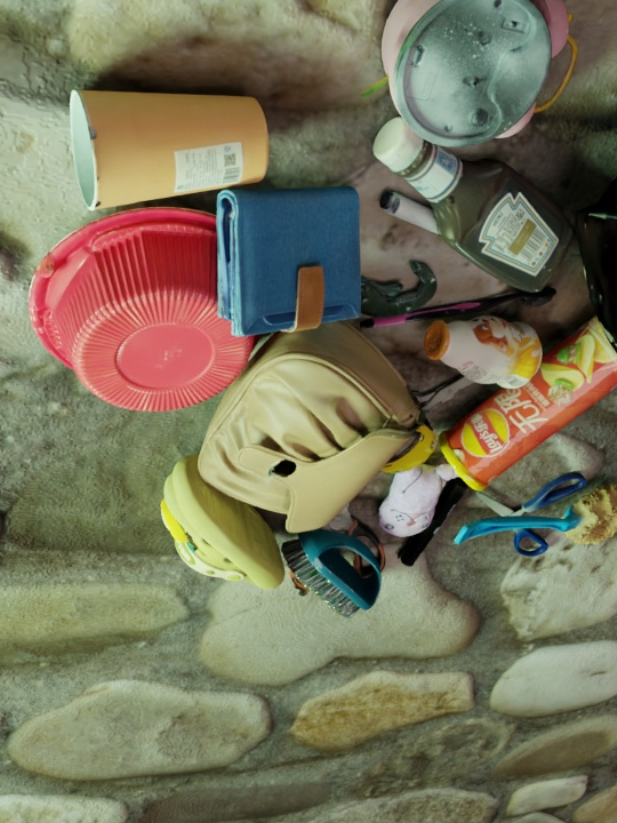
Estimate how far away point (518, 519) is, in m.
1.19
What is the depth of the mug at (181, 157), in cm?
71.6
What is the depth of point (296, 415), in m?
0.84
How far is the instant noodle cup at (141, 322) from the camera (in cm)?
80.7
